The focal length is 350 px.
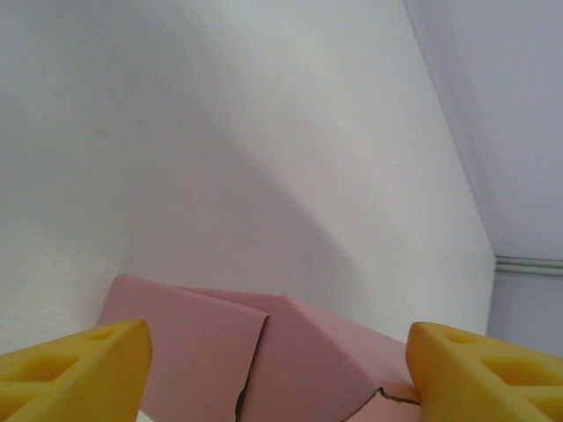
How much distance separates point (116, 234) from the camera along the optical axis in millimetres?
162

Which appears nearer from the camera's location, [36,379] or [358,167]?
[36,379]

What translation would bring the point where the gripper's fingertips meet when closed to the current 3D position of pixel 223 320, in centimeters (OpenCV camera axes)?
(-2.0, 0.1, 1.7)

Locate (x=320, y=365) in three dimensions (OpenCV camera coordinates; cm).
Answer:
(1.1, 3.8, 8.5)

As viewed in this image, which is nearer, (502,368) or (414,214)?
(502,368)

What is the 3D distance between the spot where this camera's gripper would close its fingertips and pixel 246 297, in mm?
23

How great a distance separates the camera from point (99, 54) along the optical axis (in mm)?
157

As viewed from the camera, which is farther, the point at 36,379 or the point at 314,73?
the point at 314,73

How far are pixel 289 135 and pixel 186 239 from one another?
4.40 inches

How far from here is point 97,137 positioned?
156 millimetres

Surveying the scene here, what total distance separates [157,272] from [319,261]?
0.140 metres

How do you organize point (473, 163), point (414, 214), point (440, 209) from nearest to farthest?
point (414, 214) < point (440, 209) < point (473, 163)

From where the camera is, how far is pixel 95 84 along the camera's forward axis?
0.156 m

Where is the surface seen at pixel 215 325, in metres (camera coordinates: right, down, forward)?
(-0.020, 0.037, 0.111)

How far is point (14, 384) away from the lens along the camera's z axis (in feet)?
0.198

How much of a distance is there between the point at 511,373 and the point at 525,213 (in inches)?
29.80

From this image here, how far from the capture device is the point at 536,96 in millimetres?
485

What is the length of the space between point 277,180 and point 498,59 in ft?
1.378

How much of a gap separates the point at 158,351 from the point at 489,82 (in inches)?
22.31

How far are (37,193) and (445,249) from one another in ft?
1.650

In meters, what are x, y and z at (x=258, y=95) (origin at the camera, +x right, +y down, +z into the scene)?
(-0.013, -0.077, 0.230)

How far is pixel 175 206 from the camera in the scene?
185 millimetres

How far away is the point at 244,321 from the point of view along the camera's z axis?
4.11 inches

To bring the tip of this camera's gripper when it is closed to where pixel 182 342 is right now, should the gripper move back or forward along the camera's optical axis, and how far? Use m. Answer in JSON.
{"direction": "forward", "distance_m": 0.026}

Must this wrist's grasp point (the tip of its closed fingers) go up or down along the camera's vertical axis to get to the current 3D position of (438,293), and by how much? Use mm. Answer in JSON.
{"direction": "down", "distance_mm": 80}

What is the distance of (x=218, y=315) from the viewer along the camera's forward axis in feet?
0.370

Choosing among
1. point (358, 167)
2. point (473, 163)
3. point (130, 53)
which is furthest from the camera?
point (473, 163)
